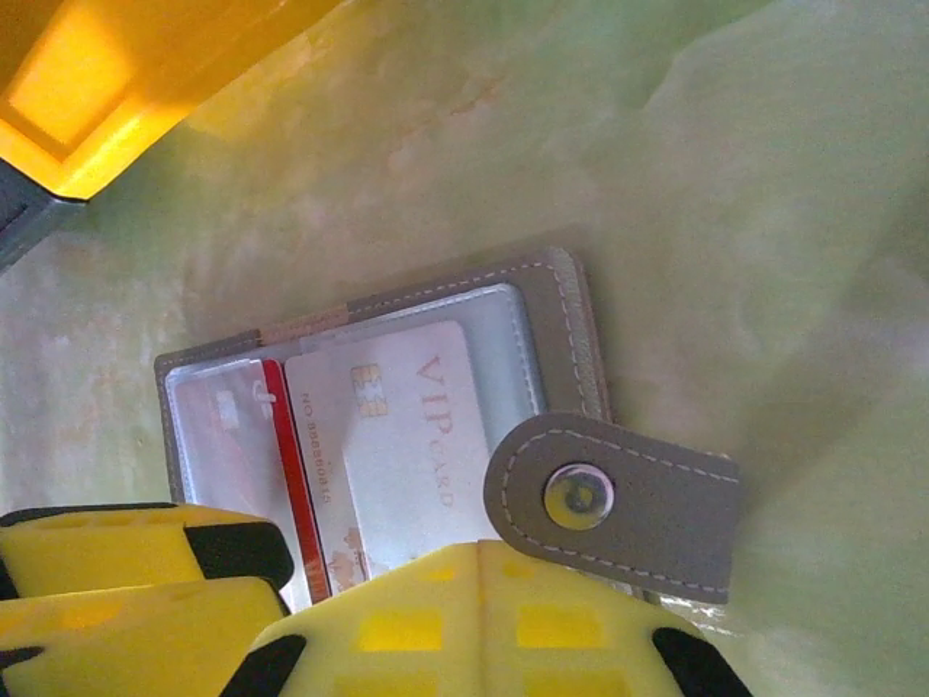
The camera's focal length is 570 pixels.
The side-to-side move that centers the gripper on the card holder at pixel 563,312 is 1.6 centimetres to the right.
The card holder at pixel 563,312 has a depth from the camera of 10.4 centimetres.
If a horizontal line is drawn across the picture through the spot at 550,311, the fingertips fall below it.
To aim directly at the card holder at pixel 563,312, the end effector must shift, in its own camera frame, up.
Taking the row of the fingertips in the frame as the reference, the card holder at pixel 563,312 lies above it.
